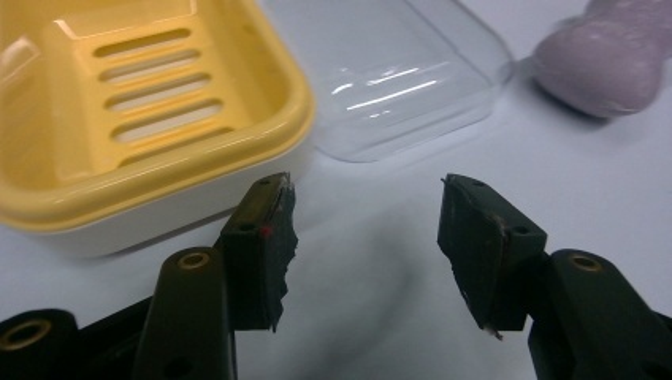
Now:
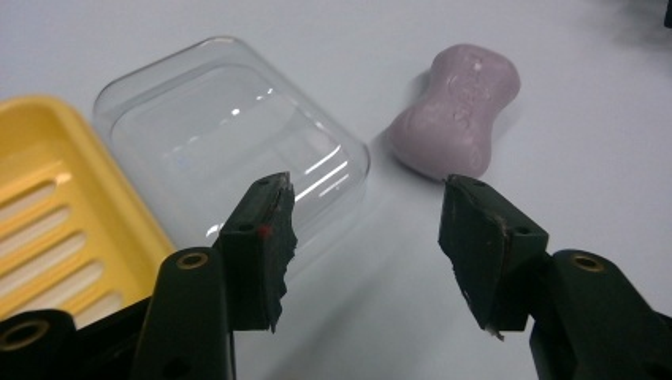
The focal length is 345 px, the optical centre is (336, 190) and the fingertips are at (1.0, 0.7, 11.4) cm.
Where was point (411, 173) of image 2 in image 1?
[551, 102]
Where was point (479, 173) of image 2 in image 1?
[647, 102]
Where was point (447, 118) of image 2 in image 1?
[618, 35]
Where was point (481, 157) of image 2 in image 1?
[653, 82]
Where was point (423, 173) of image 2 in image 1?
[568, 102]
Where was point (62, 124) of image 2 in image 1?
out of view
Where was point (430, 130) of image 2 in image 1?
[593, 45]
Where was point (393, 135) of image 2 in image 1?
[544, 47]
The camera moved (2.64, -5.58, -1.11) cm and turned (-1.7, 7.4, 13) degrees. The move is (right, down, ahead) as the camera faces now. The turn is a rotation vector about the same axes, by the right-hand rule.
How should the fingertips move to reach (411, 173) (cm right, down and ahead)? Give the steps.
In image 1: (551, 102)
Lens distortion: small
Corrected for the turn = (551, 102) rotated by (1.7, -7.4, -13) degrees = (471, 58)
Shift in y = 58 - 173 = -115 px
Pixels from centre = 58 - 190 = -132 px
Depth = (focal length · move down - pixels from centre · move ahead) / shift = (345 · (-5.58) - (-132) · (-1.11)) / (-115) = (-1925.1 - 146.52) / (-115) = -2071.62 / (-115) = 18.0 cm
Right of the camera = (x - centre x) · depth / focal length = (411 - 336) · 18.0 / 345 = 3.9 cm
Down from the camera = (y - centre y) · depth / focal length = (173 - 190) · 18.0 / 345 = -0.9 cm
Offset = (right, down, depth) - fingertips = (3.9, -0.9, 18.0) - (1.0, 0.7, 11.4) = (2.9, -1.6, 6.6) cm
Between the fingers? no
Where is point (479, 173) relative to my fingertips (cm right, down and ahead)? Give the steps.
In image 1: (647, 102)
Lens distortion: small
Corrected for the turn = (647, 102) rotated by (1.7, -7.4, -13) degrees = (552, 42)
Shift in y = 42 - 173 = -131 px
Pixels from centre = 42 - 190 = -148 px
Depth = (focal length · move down - pixels from centre · move ahead) / shift = (345 · (-5.58) - (-148) · (-1.11)) / (-131) = (-1925.1 - 164.28) / (-131) = -2089.38 / (-131) = 15.9 cm
Right of the camera = (x - centre x) · depth / focal length = (479 - 336) · 15.9 / 345 = 6.6 cm
Down from the camera = (y - centre y) · depth / focal length = (173 - 190) · 15.9 / 345 = -0.8 cm
Offset = (right, down, depth) - fingertips = (6.6, -0.8, 15.9) - (1.0, 0.7, 11.4) = (5.6, -1.5, 4.5) cm
Between the fingers? no
